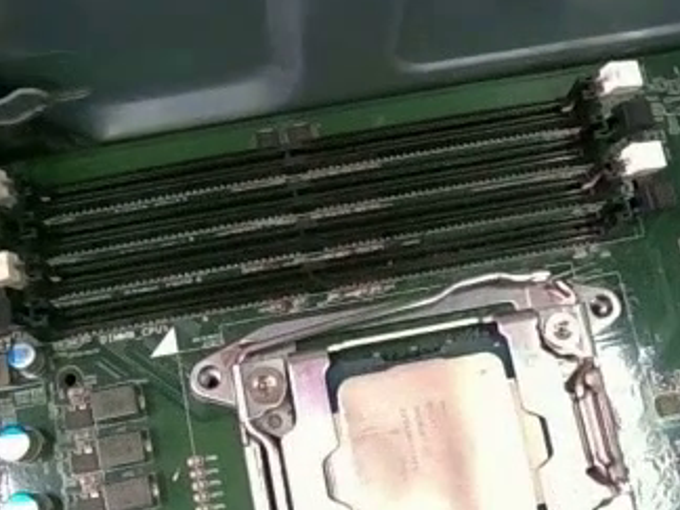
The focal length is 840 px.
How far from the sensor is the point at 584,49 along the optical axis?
0.707ft

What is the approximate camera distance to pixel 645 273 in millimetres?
204

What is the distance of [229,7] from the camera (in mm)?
175

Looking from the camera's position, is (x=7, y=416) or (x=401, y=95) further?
(x=401, y=95)

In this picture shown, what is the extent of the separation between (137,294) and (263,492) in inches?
2.15

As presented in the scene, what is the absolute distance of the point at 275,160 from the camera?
205 millimetres

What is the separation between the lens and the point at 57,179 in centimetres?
20.5

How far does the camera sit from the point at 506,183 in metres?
0.21

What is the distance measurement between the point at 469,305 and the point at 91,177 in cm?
9.6

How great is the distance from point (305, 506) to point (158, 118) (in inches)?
3.96

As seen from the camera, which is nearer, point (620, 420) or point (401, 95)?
point (620, 420)

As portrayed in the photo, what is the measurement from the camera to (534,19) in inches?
7.91

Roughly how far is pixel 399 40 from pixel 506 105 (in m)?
0.03

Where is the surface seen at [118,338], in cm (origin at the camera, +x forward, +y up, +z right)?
(19.4, -2.0, -5.2)

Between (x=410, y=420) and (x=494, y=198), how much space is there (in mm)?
59

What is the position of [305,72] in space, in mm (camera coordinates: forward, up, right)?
(202, 42, -8)

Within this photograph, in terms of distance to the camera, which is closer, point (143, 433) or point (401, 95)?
point (143, 433)

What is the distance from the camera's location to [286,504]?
7.05 inches

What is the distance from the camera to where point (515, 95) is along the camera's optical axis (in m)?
0.22

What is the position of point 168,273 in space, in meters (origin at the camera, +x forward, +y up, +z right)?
(0.198, -0.005, -0.041)
